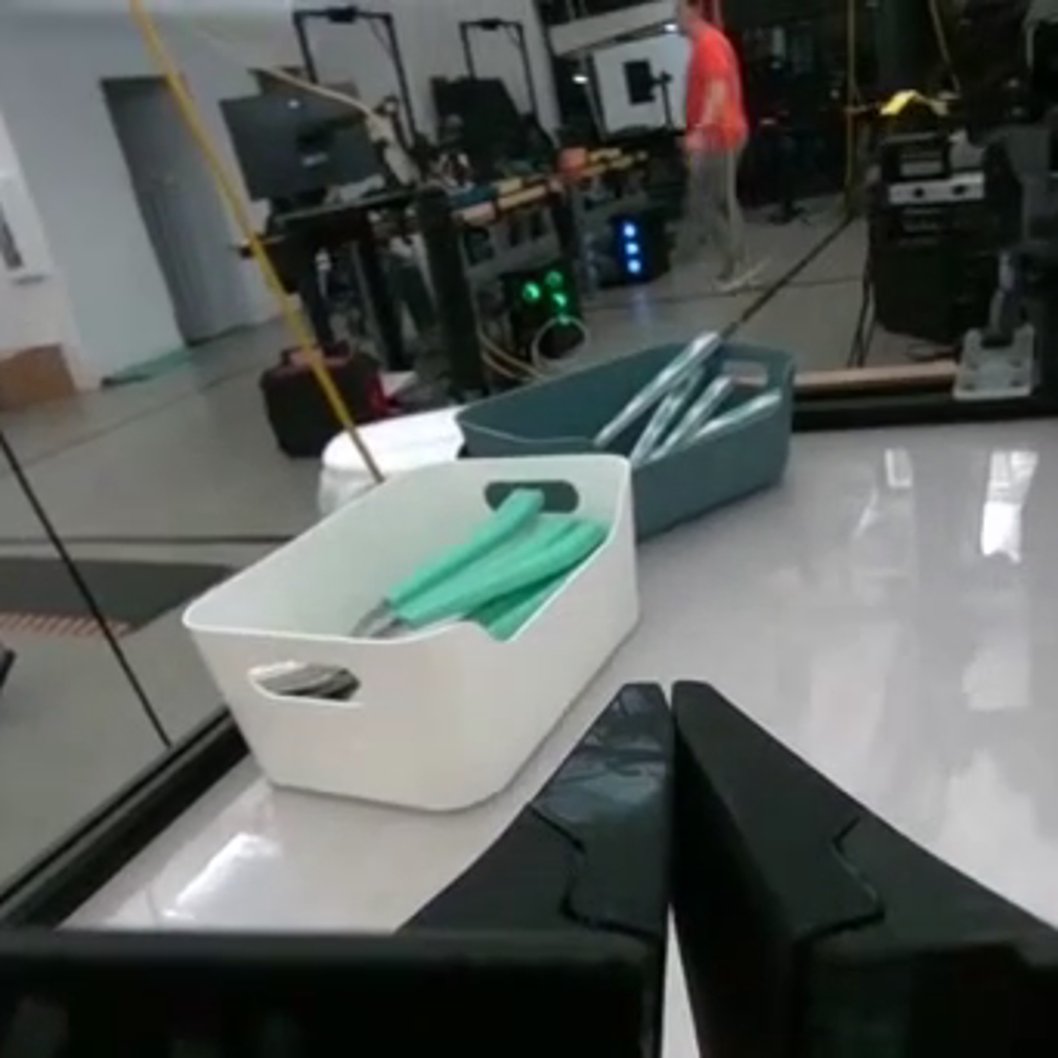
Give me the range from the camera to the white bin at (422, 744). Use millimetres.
Roughly 384 mm.
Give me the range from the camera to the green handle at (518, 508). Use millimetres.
Roughly 520 mm.
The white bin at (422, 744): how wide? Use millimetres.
The white bin at (422, 744): about 200 mm.
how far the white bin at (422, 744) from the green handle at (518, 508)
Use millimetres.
They're about 170 mm apart.
